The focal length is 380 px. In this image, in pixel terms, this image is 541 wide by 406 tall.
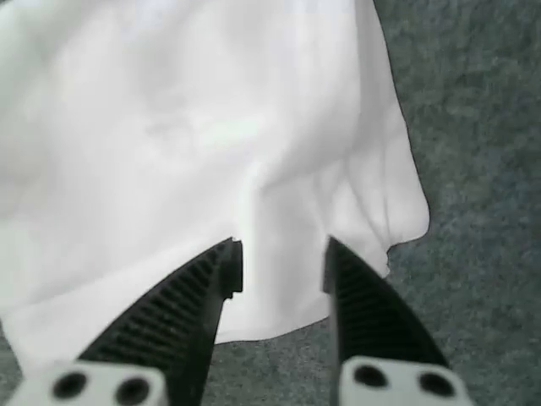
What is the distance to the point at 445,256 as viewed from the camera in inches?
6.52

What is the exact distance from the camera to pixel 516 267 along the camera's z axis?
0.165 meters

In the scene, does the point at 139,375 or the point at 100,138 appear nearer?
the point at 139,375

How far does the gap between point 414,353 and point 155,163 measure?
0.116m

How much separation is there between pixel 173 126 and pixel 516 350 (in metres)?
0.187

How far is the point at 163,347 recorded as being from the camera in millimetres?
85

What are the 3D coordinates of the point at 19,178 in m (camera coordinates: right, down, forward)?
(-0.108, -0.009, 0.168)

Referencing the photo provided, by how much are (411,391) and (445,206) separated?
0.335 feet

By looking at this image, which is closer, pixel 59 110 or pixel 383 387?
pixel 383 387

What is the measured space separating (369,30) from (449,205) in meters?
0.076

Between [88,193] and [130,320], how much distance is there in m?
0.091

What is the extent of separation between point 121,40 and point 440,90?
4.67 inches

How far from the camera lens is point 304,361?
19.6cm

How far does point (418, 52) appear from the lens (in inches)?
5.34

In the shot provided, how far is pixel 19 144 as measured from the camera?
16.3 cm

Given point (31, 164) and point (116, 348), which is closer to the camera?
point (116, 348)

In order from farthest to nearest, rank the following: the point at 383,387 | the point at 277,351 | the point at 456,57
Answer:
1. the point at 277,351
2. the point at 456,57
3. the point at 383,387

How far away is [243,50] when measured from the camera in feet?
0.450

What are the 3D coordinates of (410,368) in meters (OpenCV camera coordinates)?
(0.029, 0.034, 0.077)

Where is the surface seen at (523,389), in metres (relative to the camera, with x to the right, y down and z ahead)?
(0.130, 0.096, 0.192)

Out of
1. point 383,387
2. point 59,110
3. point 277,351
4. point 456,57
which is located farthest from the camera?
point 277,351

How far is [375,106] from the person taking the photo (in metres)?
0.140

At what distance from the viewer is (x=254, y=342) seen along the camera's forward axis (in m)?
0.194
